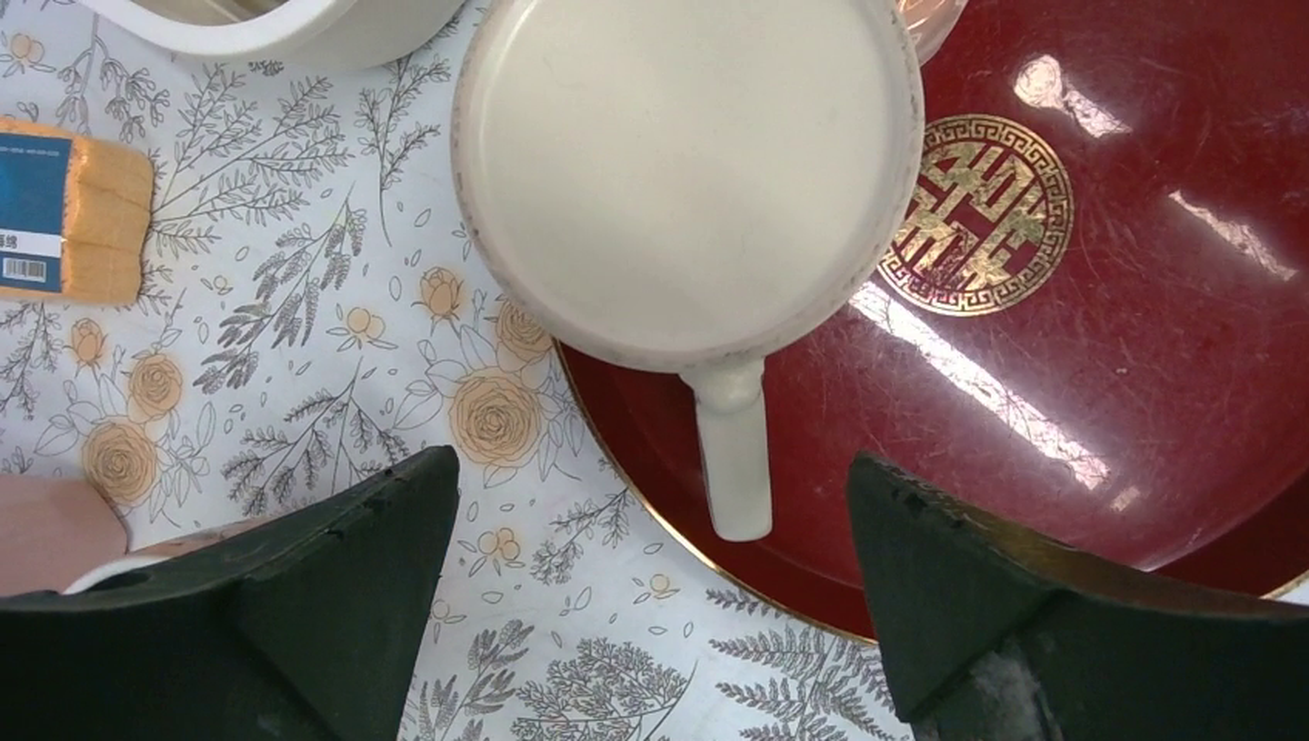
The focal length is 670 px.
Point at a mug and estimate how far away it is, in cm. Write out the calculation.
Location: (689, 131)
Edges: (490, 270), (872, 270)
Size in pixels = 872 − 490 = 382 px
Physical size ≈ 8.1 cm
Distance from the camera = focal length × physical size / size in pixels = 670 × 8.1 / 382 = 14.2 cm
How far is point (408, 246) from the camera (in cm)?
27.0
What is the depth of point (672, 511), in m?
0.24
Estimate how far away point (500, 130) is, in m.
0.14
